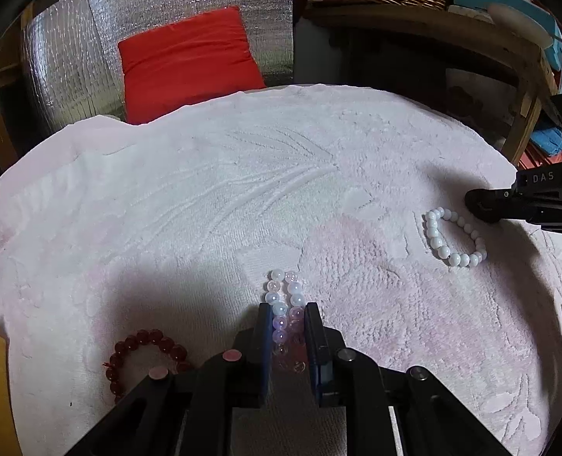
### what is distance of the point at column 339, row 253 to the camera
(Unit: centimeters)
Somewhere near 14.8 centimetres.

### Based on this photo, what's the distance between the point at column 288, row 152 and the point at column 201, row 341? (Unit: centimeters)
Around 19.2 centimetres.

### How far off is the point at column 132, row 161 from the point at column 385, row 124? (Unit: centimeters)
About 36.0 centimetres, straight-line.

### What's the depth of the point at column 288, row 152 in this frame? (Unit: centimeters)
About 23.6 centimetres.

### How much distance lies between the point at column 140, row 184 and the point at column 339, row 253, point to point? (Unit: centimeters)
Approximately 21.8 centimetres.

